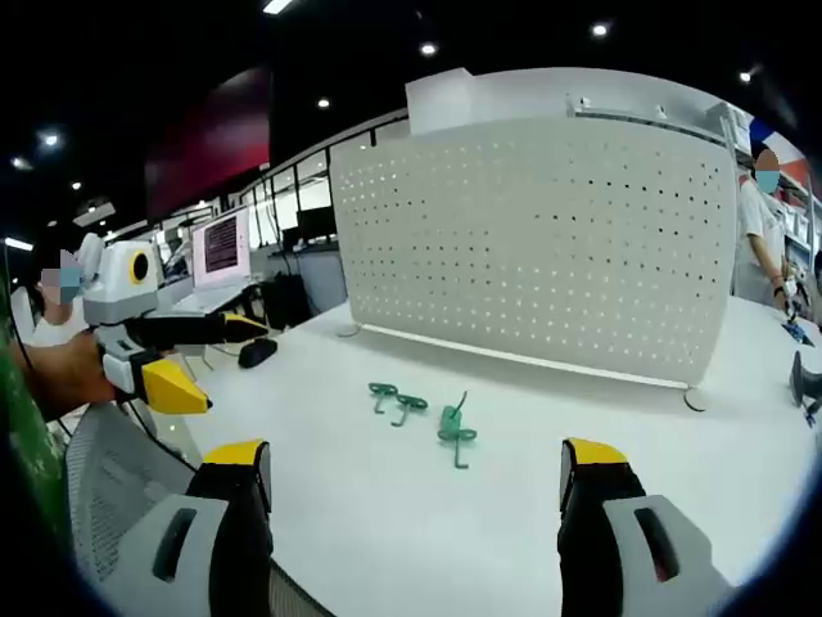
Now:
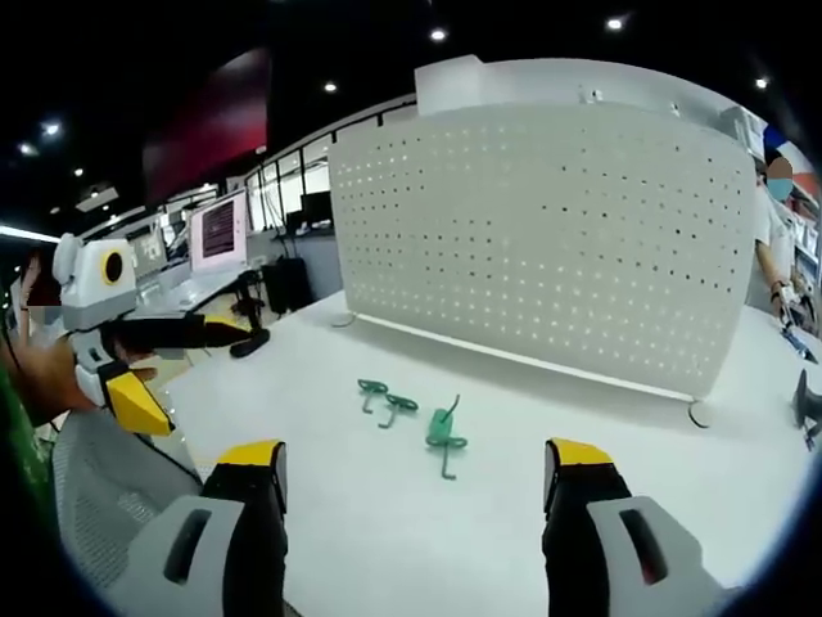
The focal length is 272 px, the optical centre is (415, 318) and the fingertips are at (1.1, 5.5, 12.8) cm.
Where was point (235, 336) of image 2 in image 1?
[255, 332]
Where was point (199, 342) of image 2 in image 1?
[219, 339]
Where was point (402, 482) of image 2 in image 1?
[417, 475]
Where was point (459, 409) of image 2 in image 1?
[467, 405]
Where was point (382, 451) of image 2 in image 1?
[394, 449]
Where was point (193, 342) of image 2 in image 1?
[213, 339]
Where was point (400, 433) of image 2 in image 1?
[411, 430]
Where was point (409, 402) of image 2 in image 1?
[419, 401]
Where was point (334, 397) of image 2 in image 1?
[344, 400]
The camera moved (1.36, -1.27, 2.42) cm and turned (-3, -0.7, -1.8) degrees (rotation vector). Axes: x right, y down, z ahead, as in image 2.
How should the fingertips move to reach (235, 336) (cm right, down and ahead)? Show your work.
In image 1: (255, 332)
Lens distortion: too large to triangulate
Estimated depth ≈ 20.4 cm
Right of the camera ≈ -16.0 cm
Down from the camera ≈ 1.6 cm
Offset = (right, down, depth) − fingertips = (-16.0, 1.6, 20.4) − (1.1, 5.5, 12.8) = (-17.1, -3.9, 7.6) cm
Between the fingers? no
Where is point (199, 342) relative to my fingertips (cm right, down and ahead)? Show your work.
In image 1: (219, 339)
Lens distortion: too large to triangulate
Estimated depth ≈ 18.6 cm
Right of the camera ≈ -19.3 cm
Down from the camera ≈ 2.2 cm
Offset = (right, down, depth) − fingertips = (-19.3, 2.2, 18.6) − (1.1, 5.5, 12.8) = (-20.4, -3.3, 5.8) cm
Between the fingers? no
